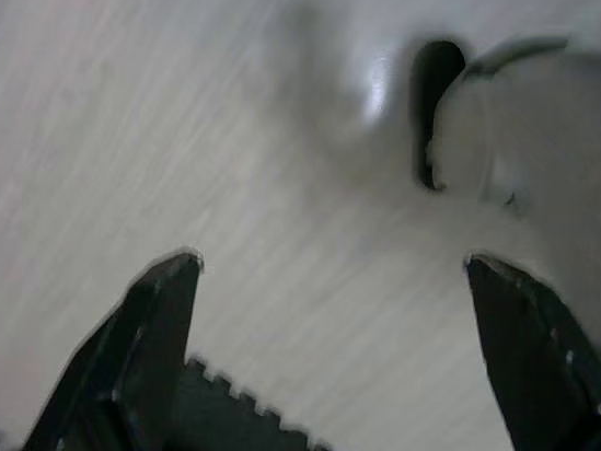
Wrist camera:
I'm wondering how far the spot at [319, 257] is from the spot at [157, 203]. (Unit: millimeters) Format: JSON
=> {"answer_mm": 258}
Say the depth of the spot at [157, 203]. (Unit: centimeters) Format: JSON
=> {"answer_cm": 67.4}
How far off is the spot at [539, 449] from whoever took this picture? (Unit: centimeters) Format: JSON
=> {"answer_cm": 7.7}
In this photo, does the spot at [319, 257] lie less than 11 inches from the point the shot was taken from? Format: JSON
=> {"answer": false}
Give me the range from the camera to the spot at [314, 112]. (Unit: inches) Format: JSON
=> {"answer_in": 23.7}
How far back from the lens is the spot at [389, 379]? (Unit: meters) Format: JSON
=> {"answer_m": 0.718}
